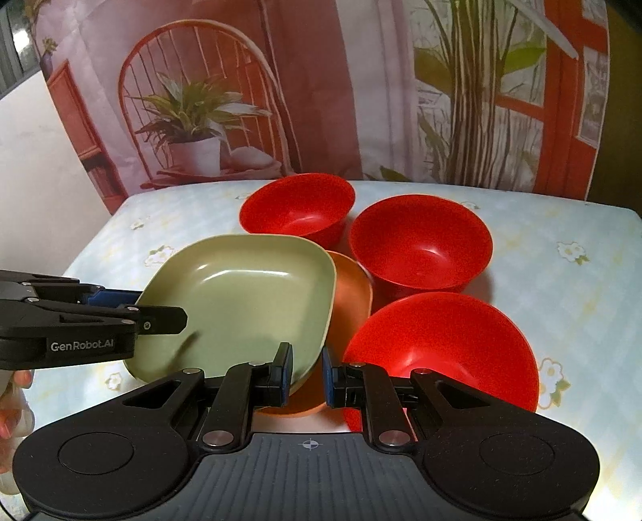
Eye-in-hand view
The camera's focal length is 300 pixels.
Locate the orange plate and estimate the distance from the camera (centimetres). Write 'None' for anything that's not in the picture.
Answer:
(x=348, y=293), 23.5 centimetres
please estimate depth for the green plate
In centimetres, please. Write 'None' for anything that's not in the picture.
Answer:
20.5 centimetres
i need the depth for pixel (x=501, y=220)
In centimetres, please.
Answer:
28.8 centimetres
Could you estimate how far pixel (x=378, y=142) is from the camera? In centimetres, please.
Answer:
42.0 centimetres
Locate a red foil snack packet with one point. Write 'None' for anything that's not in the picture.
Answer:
None
